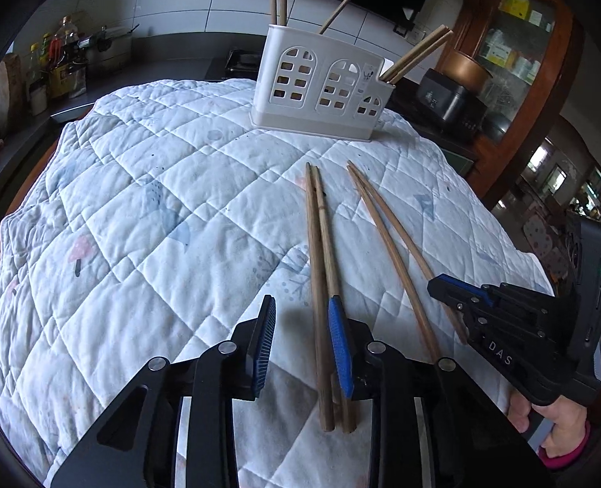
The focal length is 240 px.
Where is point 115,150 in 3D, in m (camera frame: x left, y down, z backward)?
(0.213, -0.108, -0.195)

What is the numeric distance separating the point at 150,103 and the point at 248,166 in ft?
0.840

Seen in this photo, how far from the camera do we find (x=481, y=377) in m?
0.137

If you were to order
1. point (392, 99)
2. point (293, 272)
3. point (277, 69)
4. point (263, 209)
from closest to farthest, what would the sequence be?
point (293, 272) → point (263, 209) → point (277, 69) → point (392, 99)

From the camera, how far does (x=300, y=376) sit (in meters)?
0.119

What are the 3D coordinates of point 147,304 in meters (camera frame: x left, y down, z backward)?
(0.093, 0.037, -0.119)

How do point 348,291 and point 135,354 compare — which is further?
point 348,291

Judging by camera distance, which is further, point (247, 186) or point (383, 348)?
point (247, 186)

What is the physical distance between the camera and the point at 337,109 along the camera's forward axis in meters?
0.285

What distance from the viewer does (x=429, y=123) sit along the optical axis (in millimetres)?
777

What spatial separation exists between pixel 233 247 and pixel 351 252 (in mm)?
91

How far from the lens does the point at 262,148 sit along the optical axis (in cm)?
25.1

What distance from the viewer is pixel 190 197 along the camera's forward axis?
0.180m

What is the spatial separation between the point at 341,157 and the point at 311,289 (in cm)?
19.8

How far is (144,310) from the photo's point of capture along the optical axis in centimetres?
11.6

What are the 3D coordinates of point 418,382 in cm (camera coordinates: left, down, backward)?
(-4.1, 4.8, -6.5)

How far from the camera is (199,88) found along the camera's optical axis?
0.348 meters

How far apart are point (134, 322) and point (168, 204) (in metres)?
0.099

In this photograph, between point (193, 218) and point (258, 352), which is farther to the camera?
point (193, 218)

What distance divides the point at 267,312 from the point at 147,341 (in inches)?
2.96

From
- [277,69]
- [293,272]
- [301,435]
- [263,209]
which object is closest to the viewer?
[301,435]

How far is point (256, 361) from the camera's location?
7.4 cm

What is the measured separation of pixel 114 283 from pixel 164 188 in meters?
0.096
